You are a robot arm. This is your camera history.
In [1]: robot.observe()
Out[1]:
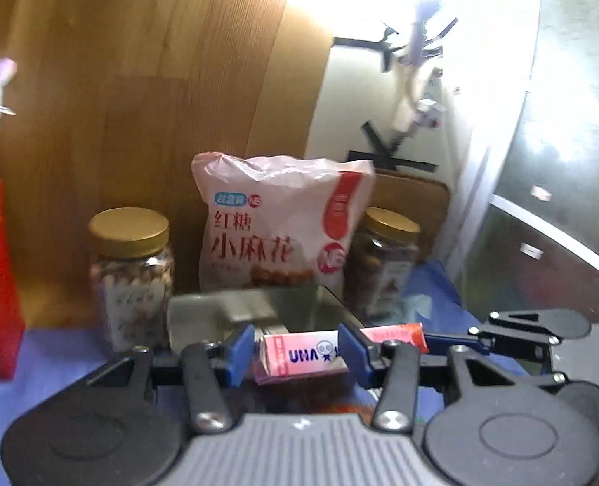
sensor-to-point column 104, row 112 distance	25.9 cm
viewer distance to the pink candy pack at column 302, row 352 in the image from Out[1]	14.4 cm
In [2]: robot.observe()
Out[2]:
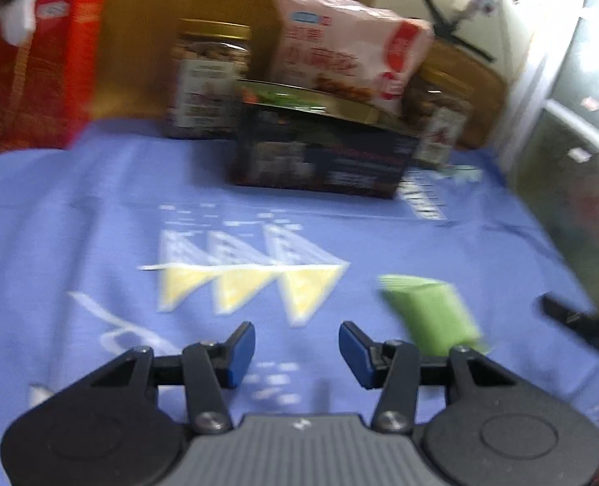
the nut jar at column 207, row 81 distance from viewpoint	31.2 cm
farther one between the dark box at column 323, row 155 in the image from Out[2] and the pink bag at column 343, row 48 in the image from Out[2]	the pink bag
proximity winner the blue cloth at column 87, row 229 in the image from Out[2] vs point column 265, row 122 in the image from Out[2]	the blue cloth at column 87, row 229 in the image from Out[2]
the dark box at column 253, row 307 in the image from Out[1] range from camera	35.9 cm
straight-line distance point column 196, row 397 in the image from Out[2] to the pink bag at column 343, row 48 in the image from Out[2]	41.2 cm
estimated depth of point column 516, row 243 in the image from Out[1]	51.9 cm
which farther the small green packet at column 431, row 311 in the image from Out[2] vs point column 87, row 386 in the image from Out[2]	the small green packet at column 431, row 311 in the image from Out[2]
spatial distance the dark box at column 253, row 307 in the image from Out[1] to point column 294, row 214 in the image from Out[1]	12.0 cm
